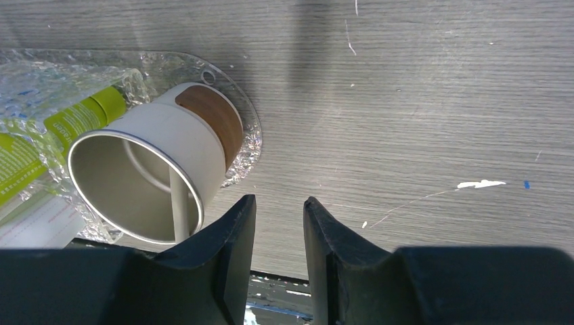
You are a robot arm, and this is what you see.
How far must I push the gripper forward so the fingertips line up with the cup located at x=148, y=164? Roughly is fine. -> Approximately 5 centimeters
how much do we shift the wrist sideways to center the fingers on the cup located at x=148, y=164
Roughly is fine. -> Left 9 centimeters
